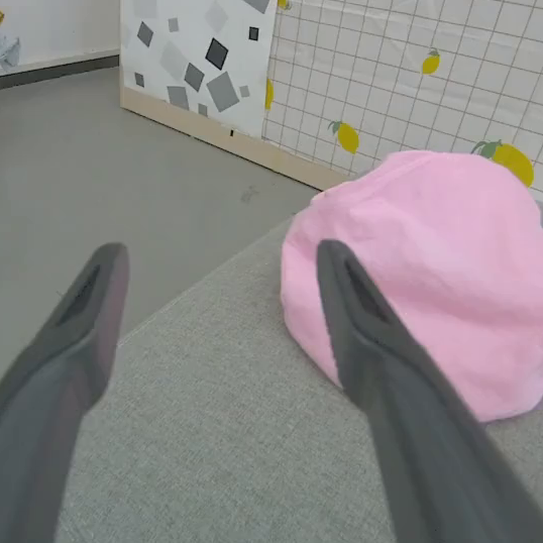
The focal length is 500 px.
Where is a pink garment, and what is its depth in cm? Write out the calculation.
Position in the image: (480, 279)
Edges: (349, 181), (521, 413)
Apparent size = √((521 - 349)² + (413 - 181)²) = 289 px
Real size ≈ 16.2 cm
Distance from the camera = focal length · real size / apparent size = 500 · 16.2 / 289 = 28.0 cm
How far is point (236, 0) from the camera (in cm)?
119.0
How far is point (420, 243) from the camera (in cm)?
29.4
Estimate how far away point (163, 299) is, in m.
0.90
